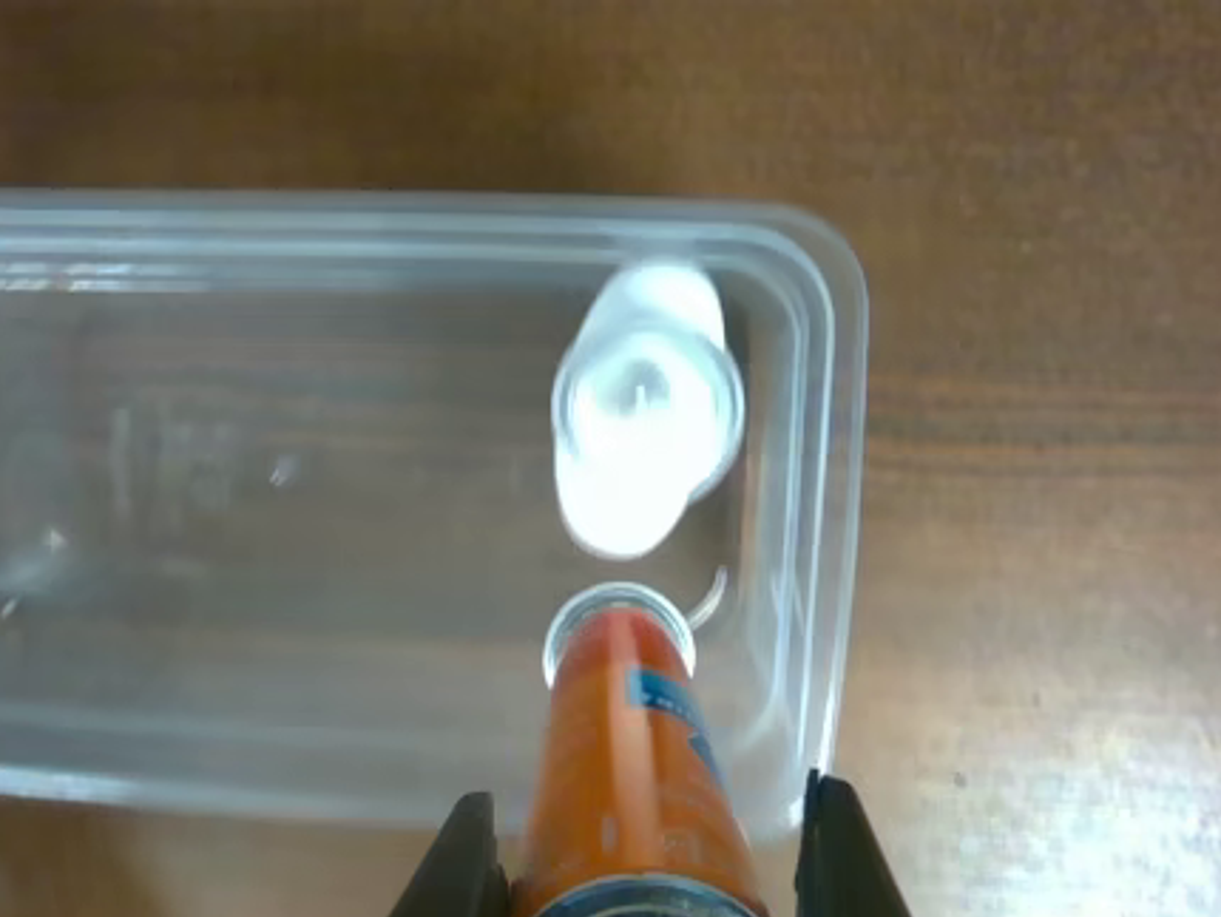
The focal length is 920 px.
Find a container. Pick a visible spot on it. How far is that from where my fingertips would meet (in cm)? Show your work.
Where the fingertips would meet: at (586, 845), depth ≈ 9.5 cm
Container: at (132, 549), depth ≈ 30.9 cm
Ahead = object depth - fingertip depth = 30.9 - 9.5 = 21.4 cm
Right of the fingertips ≈ -15.3 cm
Down from the fingertips ≈ -2.1 cm
Straight-line distance = √(ahead² + right² + down²) = √(21.4² + (-15.3)² + (-2.1)²) = 26.4 cm
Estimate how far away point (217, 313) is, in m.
0.293
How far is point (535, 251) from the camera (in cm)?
28.0
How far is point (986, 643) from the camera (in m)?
0.287
